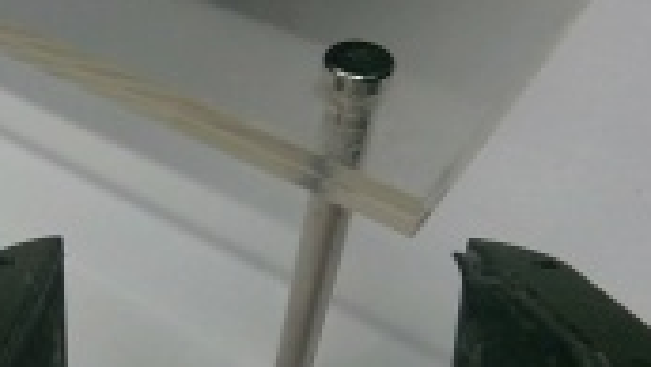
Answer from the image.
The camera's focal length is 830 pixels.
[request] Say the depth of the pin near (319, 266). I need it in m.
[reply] 0.113
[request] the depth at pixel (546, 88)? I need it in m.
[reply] 0.189
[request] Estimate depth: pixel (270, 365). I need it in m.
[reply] 0.144
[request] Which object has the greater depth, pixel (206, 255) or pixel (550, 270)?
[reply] pixel (206, 255)
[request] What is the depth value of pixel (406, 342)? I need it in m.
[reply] 0.148
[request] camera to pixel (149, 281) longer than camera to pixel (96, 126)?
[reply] No
